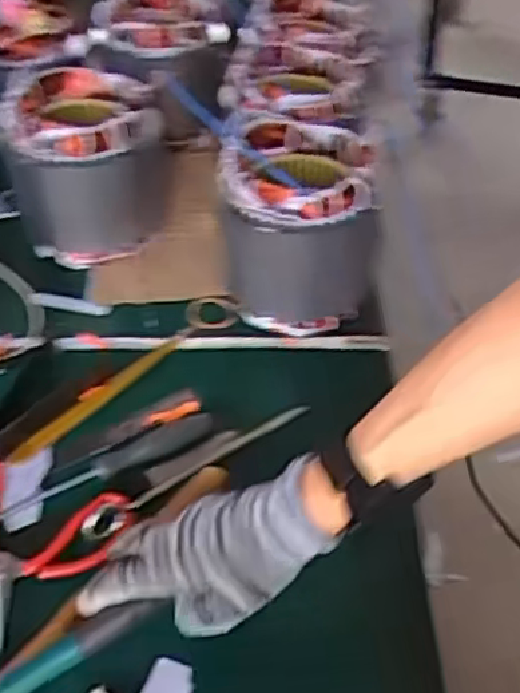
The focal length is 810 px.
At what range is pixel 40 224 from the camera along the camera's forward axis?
0.905 metres

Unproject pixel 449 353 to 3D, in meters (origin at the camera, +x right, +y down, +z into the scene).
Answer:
(0.106, 0.004, 0.449)

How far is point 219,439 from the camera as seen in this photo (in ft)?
2.280

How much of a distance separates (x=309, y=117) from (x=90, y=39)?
0.970 feet

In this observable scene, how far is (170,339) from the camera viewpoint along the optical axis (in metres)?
0.799

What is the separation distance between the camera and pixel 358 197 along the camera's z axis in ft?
2.330

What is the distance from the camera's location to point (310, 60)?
92.5 centimetres

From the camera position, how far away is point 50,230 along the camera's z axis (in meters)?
0.916

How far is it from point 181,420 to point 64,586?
16.8 cm

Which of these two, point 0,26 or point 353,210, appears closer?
point 353,210

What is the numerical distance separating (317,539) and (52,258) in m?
0.498

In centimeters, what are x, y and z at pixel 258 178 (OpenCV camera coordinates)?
(-0.1, -14.4, 69.8)

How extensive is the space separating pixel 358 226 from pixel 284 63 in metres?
0.298

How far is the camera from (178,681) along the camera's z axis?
0.567 m

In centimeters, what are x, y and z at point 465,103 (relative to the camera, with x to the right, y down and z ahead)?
(56.4, -66.5, 218.3)

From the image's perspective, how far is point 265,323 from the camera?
0.800 m

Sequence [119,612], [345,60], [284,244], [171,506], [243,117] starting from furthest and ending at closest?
[345,60] > [243,117] > [284,244] > [171,506] > [119,612]

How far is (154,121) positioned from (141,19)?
30.3 centimetres

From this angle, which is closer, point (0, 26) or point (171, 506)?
point (171, 506)

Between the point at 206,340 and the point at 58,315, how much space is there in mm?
144

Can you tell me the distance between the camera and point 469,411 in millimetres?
452

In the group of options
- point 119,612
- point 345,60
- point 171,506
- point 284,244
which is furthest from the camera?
point 345,60

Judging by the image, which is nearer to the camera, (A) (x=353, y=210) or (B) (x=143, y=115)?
(A) (x=353, y=210)
